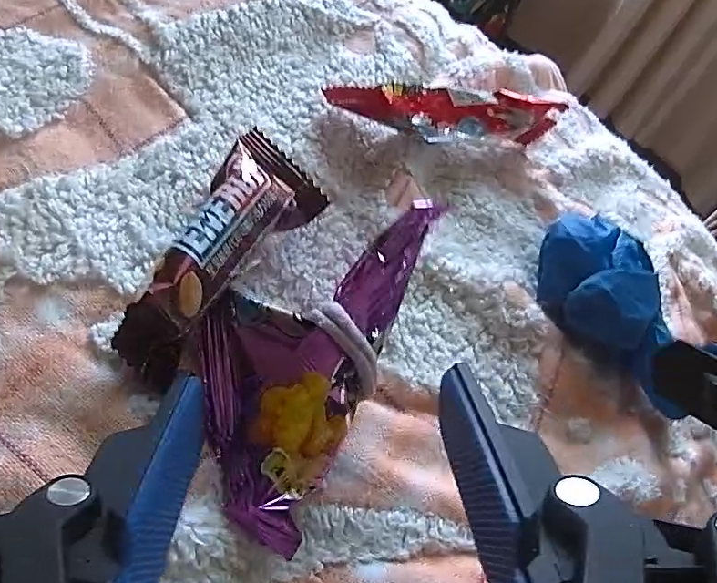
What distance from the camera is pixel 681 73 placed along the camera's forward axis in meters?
1.067

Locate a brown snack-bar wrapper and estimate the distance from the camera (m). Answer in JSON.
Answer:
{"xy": [217, 256], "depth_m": 0.118}

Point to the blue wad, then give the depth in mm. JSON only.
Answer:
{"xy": [595, 283], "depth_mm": 177}

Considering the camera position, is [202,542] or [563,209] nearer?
[202,542]

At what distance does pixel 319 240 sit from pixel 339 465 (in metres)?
0.068

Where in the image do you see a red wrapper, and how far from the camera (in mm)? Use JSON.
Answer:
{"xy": [445, 110], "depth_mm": 205}

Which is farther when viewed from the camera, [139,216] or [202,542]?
[139,216]

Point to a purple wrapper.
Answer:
(308, 311)

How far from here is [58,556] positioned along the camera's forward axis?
0.061m

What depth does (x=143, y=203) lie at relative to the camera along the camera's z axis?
142 millimetres

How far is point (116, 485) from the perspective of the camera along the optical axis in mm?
78

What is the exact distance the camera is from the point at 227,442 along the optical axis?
0.112 metres

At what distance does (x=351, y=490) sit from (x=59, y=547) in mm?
76

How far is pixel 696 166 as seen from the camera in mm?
1210

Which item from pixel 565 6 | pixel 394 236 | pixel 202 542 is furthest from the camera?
pixel 565 6

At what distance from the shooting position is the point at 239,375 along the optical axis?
0.372ft

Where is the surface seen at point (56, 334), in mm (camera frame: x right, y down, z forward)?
(-66, 10, 110)

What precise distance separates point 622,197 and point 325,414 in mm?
225

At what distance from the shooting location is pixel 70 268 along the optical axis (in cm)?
12.0

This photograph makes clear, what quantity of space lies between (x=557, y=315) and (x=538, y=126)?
94 millimetres

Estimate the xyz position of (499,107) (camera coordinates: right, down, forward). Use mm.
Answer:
(60, -76, 221)
